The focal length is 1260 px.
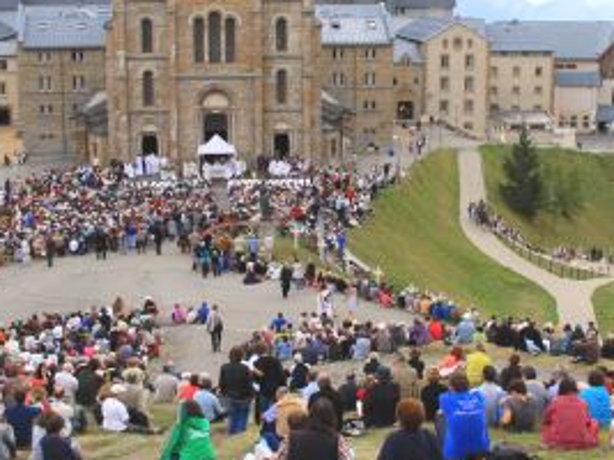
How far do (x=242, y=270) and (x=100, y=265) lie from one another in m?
5.28

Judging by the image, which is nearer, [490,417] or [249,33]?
[490,417]

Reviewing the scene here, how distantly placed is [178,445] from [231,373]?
3286 mm

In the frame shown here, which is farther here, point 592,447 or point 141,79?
point 141,79

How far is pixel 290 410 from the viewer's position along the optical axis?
1599 cm

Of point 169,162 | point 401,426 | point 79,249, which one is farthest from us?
point 169,162

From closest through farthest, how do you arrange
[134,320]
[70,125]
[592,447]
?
[592,447] < [134,320] < [70,125]

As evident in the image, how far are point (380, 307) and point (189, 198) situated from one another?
17.5m

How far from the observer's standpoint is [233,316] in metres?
36.4

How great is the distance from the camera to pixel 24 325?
102 ft

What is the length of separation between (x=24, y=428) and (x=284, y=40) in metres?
50.4

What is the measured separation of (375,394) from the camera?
62.3 feet

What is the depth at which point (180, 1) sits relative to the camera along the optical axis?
219ft

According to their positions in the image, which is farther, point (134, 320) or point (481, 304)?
point (481, 304)

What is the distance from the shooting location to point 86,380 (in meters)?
23.0

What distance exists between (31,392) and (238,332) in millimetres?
13168

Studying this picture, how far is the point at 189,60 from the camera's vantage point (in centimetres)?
6731

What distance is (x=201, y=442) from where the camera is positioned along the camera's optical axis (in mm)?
17397

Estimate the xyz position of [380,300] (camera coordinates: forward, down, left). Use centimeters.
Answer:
(3825, 213, -225)

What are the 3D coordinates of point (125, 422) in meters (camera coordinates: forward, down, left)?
(21.75, 3.26, 3.08)

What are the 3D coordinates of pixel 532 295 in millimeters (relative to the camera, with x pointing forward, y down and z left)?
(56138, 2957, -10148)

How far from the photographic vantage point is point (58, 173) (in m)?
63.4

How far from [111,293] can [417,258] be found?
1835cm
